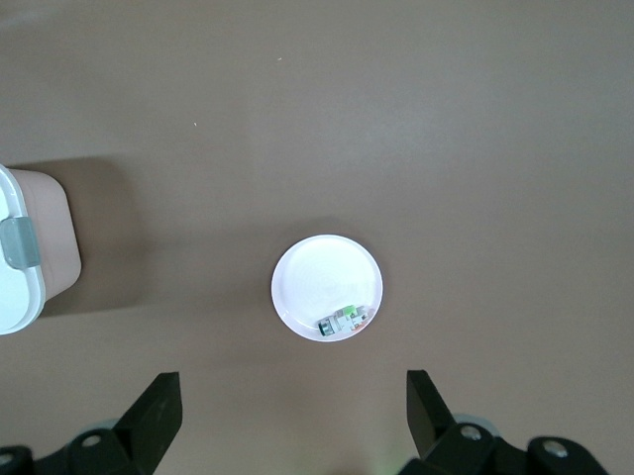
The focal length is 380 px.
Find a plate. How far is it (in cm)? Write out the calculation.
Location: (327, 274)
Edges: (271, 288), (381, 288)
Apparent span = 381 − 271 = 110 px
Real span ≈ 18.4 cm
Distance = focal length × real span ÷ apparent span = 380 × 18.4 ÷ 110 = 63.6 cm
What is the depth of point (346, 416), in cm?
69.4
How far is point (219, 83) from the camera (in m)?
0.598
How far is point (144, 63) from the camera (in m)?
0.593
